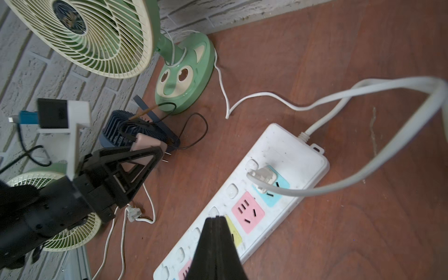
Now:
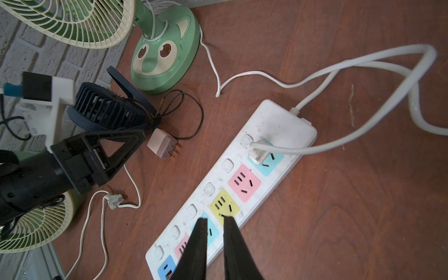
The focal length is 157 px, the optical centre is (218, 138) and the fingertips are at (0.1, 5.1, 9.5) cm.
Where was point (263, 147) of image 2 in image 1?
[267, 175]
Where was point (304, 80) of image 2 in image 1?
[314, 103]
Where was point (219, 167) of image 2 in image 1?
[224, 192]
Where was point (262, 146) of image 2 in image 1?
[266, 175]
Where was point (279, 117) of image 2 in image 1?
[286, 143]
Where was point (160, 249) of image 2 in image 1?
[166, 270]
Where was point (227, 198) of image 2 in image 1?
[230, 226]
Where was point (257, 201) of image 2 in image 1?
[261, 234]
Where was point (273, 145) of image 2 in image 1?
[278, 173]
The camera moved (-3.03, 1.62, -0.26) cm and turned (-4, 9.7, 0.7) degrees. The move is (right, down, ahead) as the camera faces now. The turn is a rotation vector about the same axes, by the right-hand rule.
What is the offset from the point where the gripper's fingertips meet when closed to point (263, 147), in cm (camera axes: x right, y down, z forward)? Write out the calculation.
Match in image 1: (267, 175)
Lens distortion: small
With the camera's turn undone = (267, 175) rotated by (4, -9.7, -0.7) degrees = (239, 162)
Parallax in x = 239 - 263 = -24 px
Pixels from centre = 239 - 218 = 21 px
Depth = (focal length * move right - pixels from centre * move ahead) / parallax = (157 * (-3.03) - 21 * (-0.26)) / (-24) = (-475.71 - (-5.46)) / (-24) = -470.25 / (-24) = 19.6 cm
Right of the camera = (x - centre x) * depth / focal length = (263 - 218) * 19.6 / 157 = 5.6 cm
Down from the camera = (y - centre y) * depth / focal length = (147 - 138) * 19.6 / 157 = 1.1 cm
Offset = (right, down, depth) - fingertips = (5.6, 1.1, 19.6) - (0.1, 5.1, 9.5) = (5.5, -4.0, 10.1) cm
Between the fingers? no
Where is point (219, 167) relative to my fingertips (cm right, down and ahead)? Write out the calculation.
Match in image 1: (224, 192)
Lens distortion: small
With the camera's turn undone = (224, 192) rotated by (4, -9.7, -0.7) degrees = (198, 180)
Parallax in x = 198 - 219 = -21 px
Pixels from centre = 198 - 218 = -20 px
Depth = (focal length * move right - pixels from centre * move ahead) / parallax = (157 * (-3.03) - (-20) * (-0.26)) / (-21) = (-475.71 - 5.2) / (-21) = -480.91 / (-21) = 22.9 cm
Right of the camera ≈ 0.2 cm
Down from the camera ≈ 4.0 cm
Offset = (right, down, depth) - fingertips = (0.2, 4.0, 22.9) - (0.1, 5.1, 9.5) = (0.1, -1.1, 13.4) cm
Between the fingers? no
